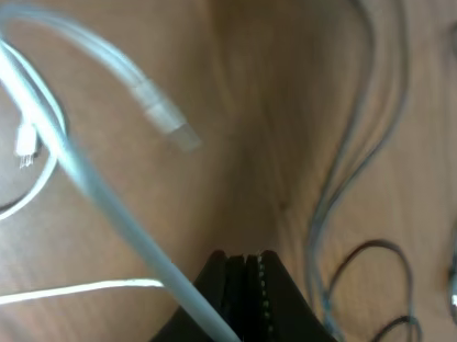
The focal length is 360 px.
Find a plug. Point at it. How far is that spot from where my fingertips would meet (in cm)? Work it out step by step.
Where the fingertips would meet: at (240, 270), depth ≈ 9.5 cm
Plug: at (28, 138), depth ≈ 21.2 cm
Forward = object depth - fingertip depth = 21.2 - 9.5 = 11.7 cm
Right of the fingertips ≈ -12.8 cm
Down from the fingertips ≈ -3.7 cm
Straight-line distance = √(forward² + right² + down²) = √(11.7² + (-12.8)² + (-3.7)²) = 17.7 cm
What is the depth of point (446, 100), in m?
0.381
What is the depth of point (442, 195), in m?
0.404
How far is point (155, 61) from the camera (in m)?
0.239
